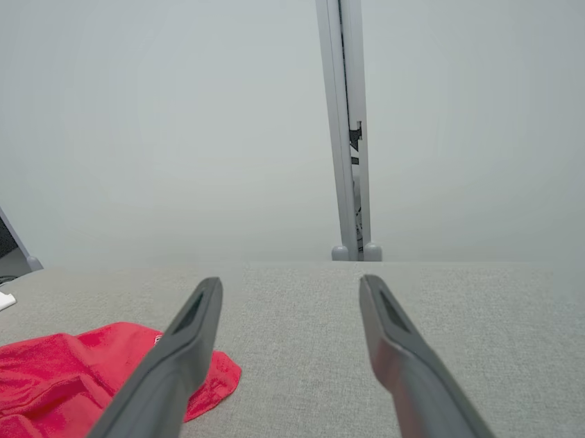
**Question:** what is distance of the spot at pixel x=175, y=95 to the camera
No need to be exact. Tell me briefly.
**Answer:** 72 cm, roughly.

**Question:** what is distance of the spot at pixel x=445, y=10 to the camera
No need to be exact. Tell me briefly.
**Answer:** 57 cm, roughly.

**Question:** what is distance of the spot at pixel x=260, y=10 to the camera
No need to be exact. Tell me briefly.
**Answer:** 62 cm, roughly.

